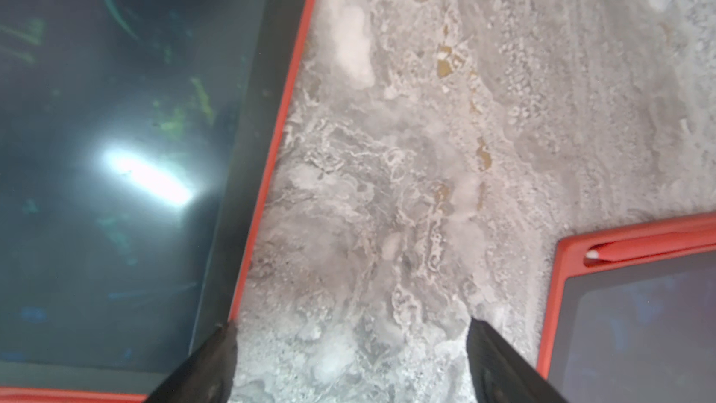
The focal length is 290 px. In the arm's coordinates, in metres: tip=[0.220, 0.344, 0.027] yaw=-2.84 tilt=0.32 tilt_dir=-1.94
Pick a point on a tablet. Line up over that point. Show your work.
Tablet: at (653, 323)
Where the gripper would land: (344, 310)
Offset right in the image ≈ 0.154 m
Offset up in the image ≈ -0.027 m
Image right, in the arm's axes = (cos(yaw), sin(yaw)) = (cos(-2.84), sin(-2.84)) = (-0.955, -0.297)
Image up, in the arm's axes = (-sin(yaw), cos(yaw)) = (0.297, -0.955)
Move = offset right × image right + offset up × image up = 0.154 × (-0.955, -0.297) + (-0.027) × (0.297, -0.955) = (-0.155, -0.020) m
Target = tip + move = (0.220, 0.344) + (-0.155, -0.020) = (0.065, 0.324) m
Distance to move = √((-0.155)² + (-0.020)²) = 0.156 m
Lined up to begin with (within 0.02 m)? 0.156 ≥ 0.02, so no
